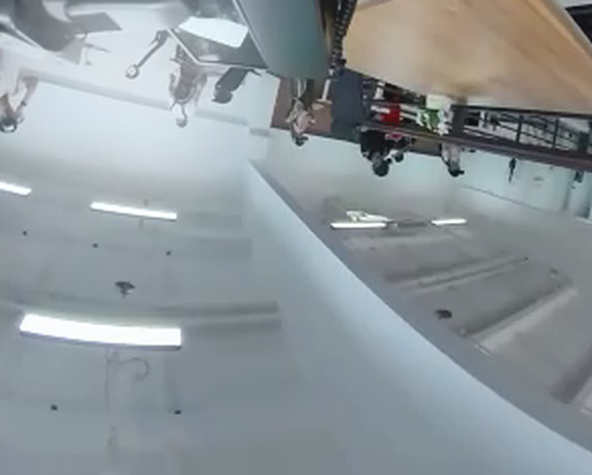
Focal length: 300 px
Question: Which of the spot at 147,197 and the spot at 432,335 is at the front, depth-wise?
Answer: The spot at 432,335.

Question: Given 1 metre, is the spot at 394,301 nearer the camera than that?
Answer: No.

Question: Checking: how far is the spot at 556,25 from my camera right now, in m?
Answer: 0.30 metres.

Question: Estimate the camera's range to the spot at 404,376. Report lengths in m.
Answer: 2.14 metres.

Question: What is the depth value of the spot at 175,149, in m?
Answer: 5.54 metres.

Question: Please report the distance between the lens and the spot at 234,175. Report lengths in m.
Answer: 6.10 metres.

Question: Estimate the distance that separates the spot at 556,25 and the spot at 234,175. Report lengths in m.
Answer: 6.08 metres.

